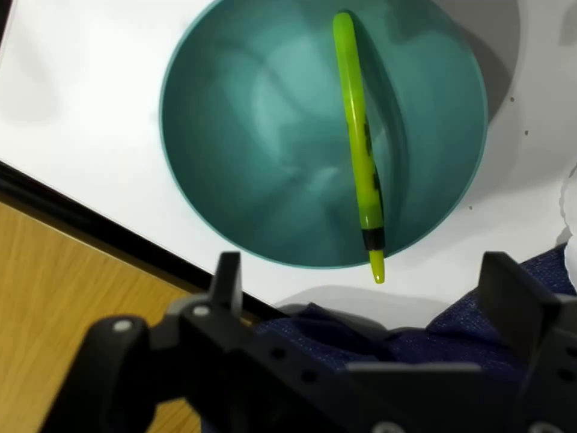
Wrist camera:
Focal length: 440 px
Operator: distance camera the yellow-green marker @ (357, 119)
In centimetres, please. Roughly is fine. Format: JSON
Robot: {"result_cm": 25}
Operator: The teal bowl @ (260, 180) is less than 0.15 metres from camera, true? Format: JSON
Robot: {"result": false}
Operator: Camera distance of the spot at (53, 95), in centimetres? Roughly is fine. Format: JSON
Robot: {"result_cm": 29}
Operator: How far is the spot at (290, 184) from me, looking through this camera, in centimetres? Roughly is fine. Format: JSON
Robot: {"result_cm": 31}
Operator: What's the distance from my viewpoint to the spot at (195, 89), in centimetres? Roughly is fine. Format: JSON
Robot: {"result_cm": 25}
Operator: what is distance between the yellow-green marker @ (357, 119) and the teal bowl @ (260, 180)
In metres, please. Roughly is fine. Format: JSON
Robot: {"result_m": 0.08}
